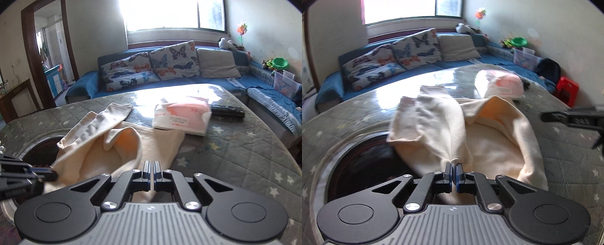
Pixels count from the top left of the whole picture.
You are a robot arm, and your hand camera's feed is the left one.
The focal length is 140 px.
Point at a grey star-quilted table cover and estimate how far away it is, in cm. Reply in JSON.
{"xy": [235, 150], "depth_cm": 24.7}
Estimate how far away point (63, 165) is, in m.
0.233
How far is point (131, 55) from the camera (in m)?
1.606
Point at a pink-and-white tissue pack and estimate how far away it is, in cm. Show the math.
Location: (181, 118)
Edge pixels: (154, 109), (210, 118)
Span in the image = √((210 − 154)² + (118 − 109)²) = 57 px
Actual span ≈ 11.8 cm
Depth = focal length × actual span / span in the image = 140 × 11.8 / 57 = 29.0 cm
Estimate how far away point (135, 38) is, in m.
2.075
